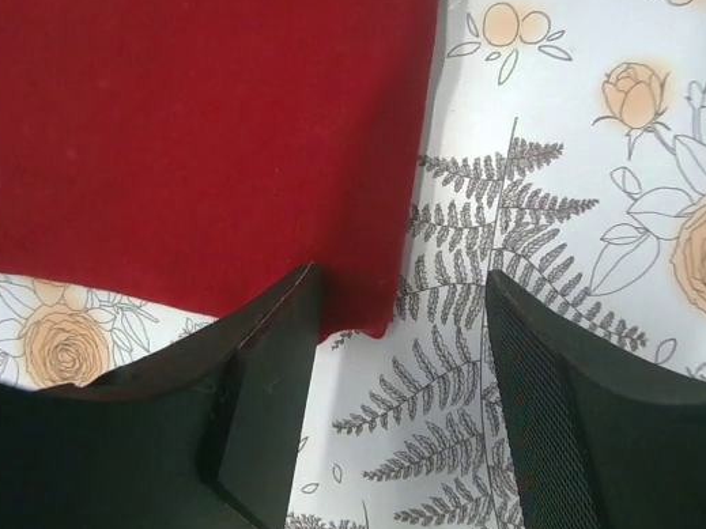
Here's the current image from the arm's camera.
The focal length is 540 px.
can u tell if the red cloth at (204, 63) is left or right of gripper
Left for the red cloth at (204, 63).
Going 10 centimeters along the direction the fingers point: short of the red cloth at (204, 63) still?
No.
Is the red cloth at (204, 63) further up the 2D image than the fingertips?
Yes.
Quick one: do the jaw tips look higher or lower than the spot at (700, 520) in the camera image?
In the camera image, the jaw tips appear higher than the spot at (700, 520).
